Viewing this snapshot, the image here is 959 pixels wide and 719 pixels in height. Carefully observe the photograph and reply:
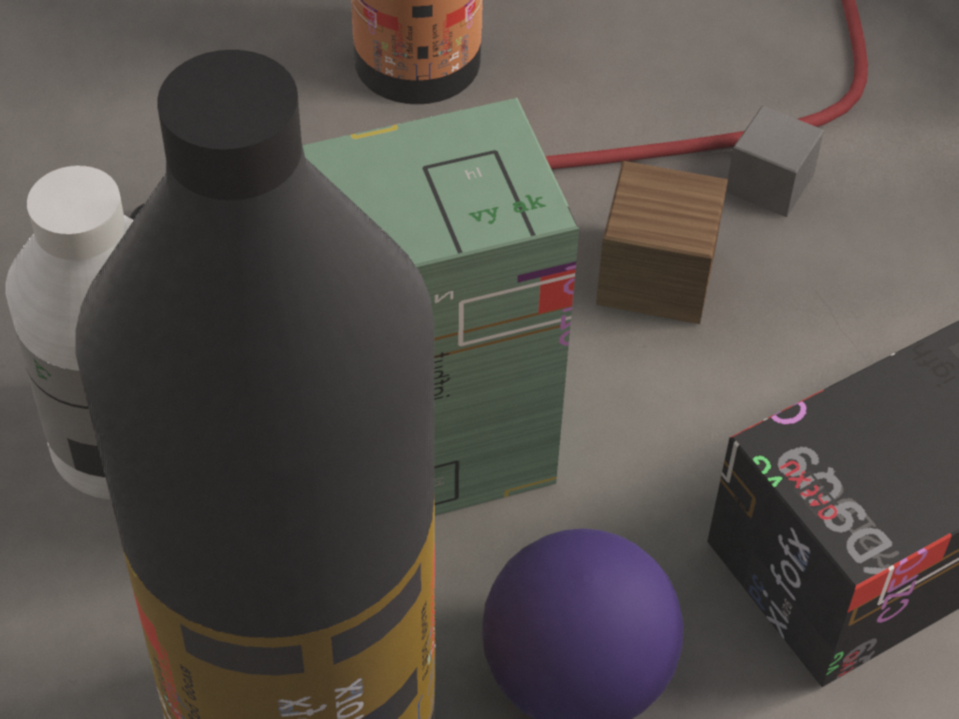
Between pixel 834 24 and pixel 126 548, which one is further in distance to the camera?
pixel 834 24

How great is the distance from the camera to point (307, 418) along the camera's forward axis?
44.2cm

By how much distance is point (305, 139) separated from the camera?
830mm

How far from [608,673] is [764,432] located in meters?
0.10

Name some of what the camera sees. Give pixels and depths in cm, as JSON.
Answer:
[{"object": "bottle", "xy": [266, 419], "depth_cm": 43.9}, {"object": "ball", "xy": [582, 627], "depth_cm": 61.3}]

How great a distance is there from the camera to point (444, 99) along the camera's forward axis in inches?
33.29

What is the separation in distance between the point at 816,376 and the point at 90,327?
37.5 cm

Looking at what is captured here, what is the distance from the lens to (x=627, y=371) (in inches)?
29.78

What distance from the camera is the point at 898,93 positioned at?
85.4 cm

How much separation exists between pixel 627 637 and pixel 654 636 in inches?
0.42

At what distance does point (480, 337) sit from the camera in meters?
0.64

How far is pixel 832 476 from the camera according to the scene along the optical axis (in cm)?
64.4

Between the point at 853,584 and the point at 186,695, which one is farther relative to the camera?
the point at 853,584

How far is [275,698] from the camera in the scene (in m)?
0.53

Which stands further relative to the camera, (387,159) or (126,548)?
(387,159)

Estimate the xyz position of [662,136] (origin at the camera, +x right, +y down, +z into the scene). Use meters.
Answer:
(0.080, -0.098, 0.835)

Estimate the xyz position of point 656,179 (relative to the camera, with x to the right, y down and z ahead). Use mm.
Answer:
(71, -72, 761)

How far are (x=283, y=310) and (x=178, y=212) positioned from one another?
0.105 feet
